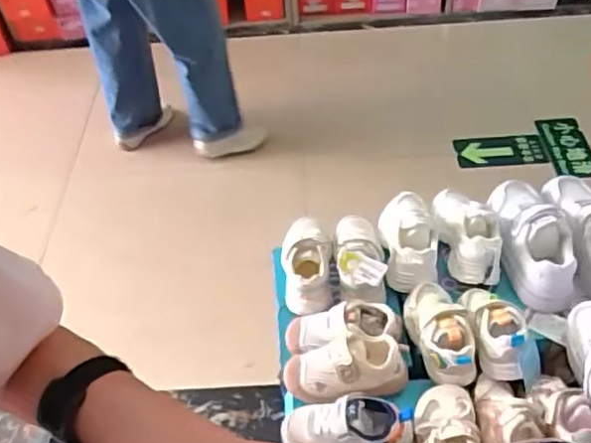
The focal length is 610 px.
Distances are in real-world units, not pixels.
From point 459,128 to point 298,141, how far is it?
617mm

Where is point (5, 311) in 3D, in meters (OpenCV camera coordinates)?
(-0.184, 0.057, 0.385)

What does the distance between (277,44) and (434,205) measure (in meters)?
1.808

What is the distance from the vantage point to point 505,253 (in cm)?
94.2

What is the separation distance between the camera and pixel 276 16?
9.145 feet

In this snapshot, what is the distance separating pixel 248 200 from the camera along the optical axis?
7.067ft

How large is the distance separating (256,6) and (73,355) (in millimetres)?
2552

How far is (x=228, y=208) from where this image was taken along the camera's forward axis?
2175mm

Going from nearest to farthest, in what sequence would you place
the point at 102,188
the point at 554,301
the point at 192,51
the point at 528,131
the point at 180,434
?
the point at 180,434 < the point at 554,301 < the point at 192,51 < the point at 528,131 < the point at 102,188

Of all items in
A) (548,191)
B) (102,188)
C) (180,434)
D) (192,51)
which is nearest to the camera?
(180,434)

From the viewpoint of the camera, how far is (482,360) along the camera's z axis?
2.704ft

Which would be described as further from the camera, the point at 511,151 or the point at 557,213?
the point at 511,151

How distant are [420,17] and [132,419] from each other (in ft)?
8.084

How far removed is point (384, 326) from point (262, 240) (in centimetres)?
128.9

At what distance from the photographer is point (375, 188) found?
2047mm

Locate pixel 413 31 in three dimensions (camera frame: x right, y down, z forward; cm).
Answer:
(49.4, -79.5, 254.3)

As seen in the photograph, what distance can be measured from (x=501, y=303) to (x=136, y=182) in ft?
5.605

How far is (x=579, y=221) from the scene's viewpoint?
0.921 meters

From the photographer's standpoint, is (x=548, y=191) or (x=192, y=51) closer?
(x=548, y=191)

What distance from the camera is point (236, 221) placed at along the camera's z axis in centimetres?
216.7

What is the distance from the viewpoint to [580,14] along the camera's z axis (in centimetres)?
233.9

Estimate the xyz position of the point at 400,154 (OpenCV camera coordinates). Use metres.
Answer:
(0.357, -0.227, 2.058)

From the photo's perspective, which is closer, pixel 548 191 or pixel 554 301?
pixel 554 301
